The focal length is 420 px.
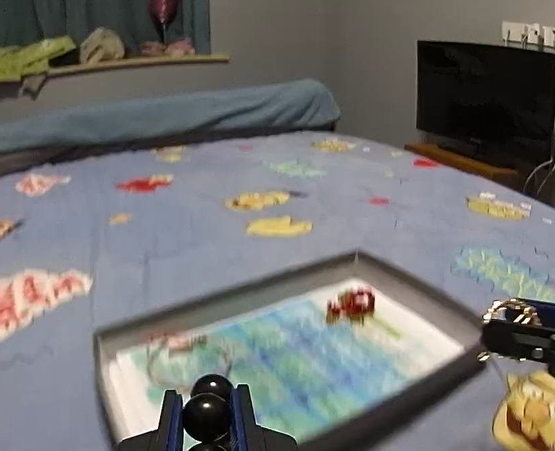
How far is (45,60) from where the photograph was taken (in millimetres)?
1877

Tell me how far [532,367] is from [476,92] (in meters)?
1.547

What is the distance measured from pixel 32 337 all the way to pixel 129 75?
2.170m

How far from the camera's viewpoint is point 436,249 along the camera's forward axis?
54.9cm

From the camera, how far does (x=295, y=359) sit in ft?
1.097

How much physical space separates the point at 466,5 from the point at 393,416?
2000mm

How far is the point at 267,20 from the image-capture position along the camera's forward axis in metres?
2.477

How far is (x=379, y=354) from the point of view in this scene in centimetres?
33.8

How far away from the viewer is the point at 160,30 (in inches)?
106.25

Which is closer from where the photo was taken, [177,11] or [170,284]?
[170,284]

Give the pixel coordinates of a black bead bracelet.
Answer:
[206, 418]

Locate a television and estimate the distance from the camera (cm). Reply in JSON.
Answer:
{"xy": [485, 90], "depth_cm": 151.3}

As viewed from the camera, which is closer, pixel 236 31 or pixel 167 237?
pixel 167 237

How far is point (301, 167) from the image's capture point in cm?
97.6

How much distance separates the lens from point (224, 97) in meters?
1.368

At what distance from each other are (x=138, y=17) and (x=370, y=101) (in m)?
1.694

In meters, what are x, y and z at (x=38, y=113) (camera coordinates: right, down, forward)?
(-1.277, -0.678, 1.985)

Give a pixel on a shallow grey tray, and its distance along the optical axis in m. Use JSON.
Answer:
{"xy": [114, 340], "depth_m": 0.332}

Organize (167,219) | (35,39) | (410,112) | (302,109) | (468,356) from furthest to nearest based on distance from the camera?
(35,39), (410,112), (302,109), (167,219), (468,356)

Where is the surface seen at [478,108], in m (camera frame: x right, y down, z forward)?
(0.853, -0.518, 1.570)
